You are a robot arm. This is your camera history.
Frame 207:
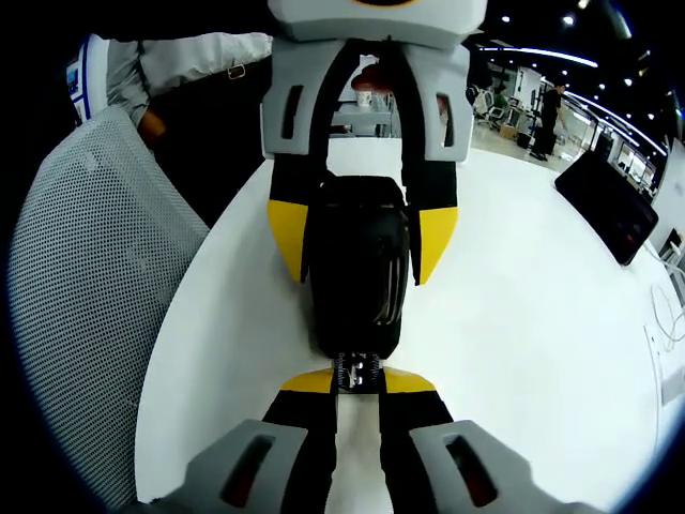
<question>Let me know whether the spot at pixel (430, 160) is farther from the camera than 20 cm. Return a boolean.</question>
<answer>False</answer>
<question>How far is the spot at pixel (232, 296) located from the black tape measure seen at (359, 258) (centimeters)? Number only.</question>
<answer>13</answer>
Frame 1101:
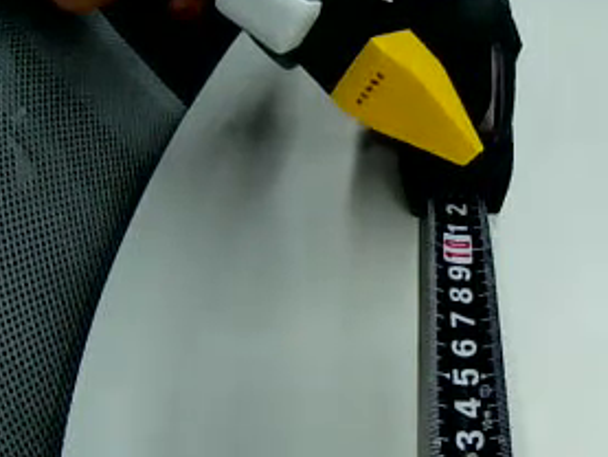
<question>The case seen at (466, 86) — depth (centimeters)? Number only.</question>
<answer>15</answer>
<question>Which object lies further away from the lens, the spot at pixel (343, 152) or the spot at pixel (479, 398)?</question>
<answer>spot at pixel (343, 152)</answer>
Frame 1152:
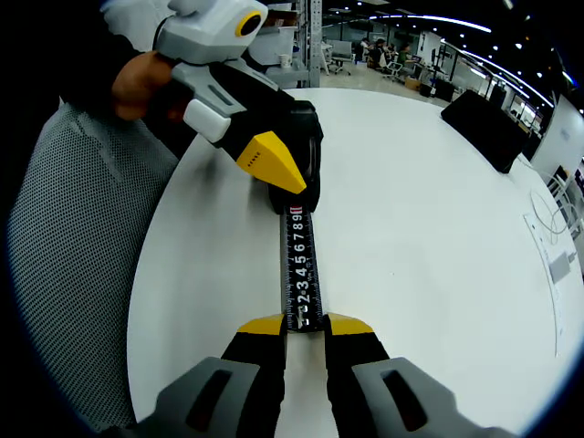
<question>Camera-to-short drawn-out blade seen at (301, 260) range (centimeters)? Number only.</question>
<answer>14</answer>
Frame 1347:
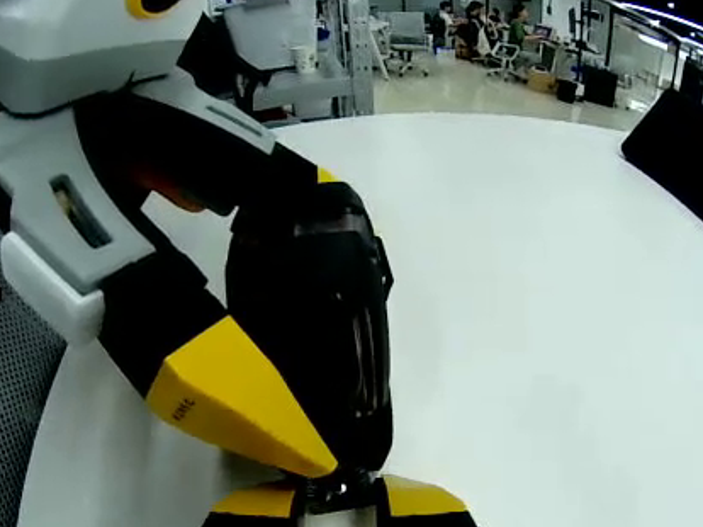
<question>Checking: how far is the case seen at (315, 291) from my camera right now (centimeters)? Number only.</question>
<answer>9</answer>
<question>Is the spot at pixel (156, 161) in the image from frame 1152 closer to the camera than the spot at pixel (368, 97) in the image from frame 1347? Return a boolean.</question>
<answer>True</answer>
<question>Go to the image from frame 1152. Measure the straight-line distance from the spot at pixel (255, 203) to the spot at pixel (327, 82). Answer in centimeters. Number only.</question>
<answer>344</answer>
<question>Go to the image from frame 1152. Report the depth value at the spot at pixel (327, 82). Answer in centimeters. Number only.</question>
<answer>262</answer>
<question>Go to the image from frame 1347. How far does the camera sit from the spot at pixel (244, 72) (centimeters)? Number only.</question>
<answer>88</answer>
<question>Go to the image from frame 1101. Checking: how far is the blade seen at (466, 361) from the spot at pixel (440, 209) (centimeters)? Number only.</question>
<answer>6</answer>
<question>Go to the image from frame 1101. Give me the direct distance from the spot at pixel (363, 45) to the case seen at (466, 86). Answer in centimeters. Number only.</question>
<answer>4</answer>
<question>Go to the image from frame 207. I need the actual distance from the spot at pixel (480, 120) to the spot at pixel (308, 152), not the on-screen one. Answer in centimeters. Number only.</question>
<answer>507</answer>
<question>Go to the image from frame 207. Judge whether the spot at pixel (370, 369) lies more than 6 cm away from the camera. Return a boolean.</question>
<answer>True</answer>
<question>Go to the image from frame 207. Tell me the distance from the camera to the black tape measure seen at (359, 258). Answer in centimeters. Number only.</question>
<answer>9</answer>
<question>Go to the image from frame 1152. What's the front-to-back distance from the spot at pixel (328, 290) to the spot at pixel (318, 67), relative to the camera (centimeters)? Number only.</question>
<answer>55</answer>
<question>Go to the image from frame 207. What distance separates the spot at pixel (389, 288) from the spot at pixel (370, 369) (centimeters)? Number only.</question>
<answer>5</answer>
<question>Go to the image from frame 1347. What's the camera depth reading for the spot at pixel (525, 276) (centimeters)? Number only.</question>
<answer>20</answer>
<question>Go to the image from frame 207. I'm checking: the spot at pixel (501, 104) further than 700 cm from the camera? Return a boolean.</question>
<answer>False</answer>
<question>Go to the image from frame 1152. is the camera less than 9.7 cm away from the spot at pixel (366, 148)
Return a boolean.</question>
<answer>False</answer>
